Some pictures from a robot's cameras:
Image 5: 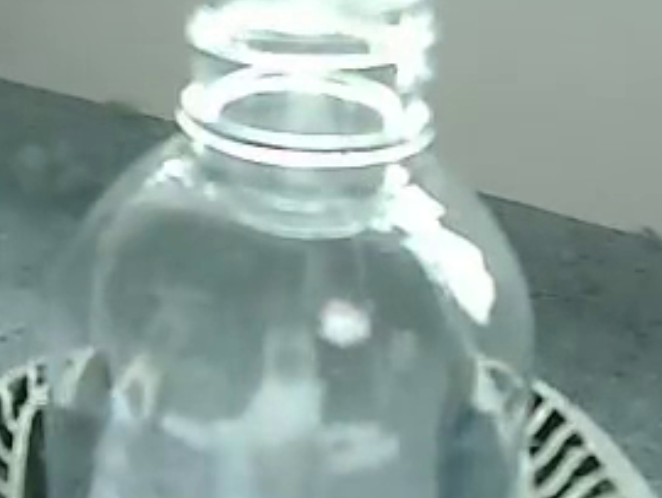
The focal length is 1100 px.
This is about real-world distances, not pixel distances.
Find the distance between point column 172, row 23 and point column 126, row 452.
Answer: 43.3 centimeters
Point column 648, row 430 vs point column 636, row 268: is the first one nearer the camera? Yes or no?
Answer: yes
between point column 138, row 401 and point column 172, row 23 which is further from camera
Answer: point column 172, row 23
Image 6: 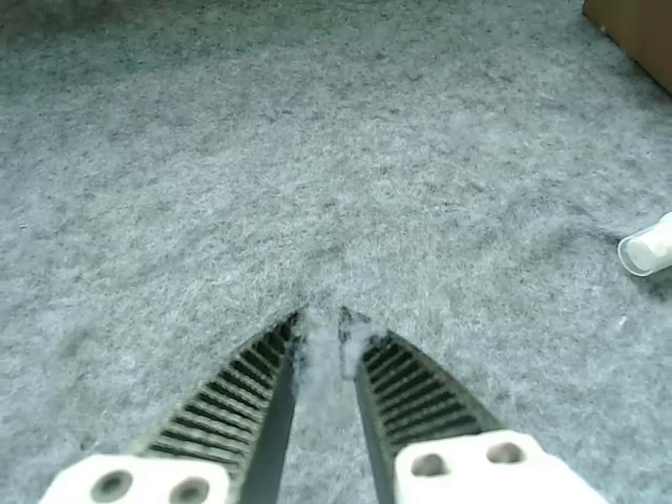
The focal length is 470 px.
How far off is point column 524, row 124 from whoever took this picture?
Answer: 25.3 centimeters
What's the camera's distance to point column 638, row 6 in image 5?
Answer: 44.2 centimeters
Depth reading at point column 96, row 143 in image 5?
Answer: 49.6 centimeters
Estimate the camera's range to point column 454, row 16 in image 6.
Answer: 30.6 centimeters
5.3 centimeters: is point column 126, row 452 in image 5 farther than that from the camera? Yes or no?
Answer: yes
